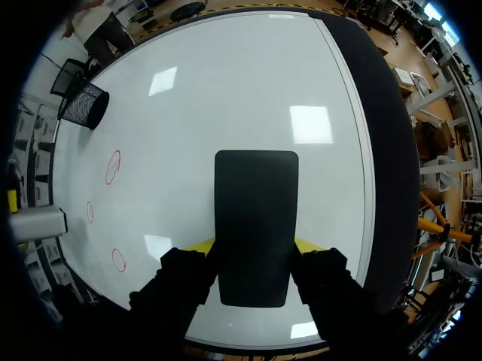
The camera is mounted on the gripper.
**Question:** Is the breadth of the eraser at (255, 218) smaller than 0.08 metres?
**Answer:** yes

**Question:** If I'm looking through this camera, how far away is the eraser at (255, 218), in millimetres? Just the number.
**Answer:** 88

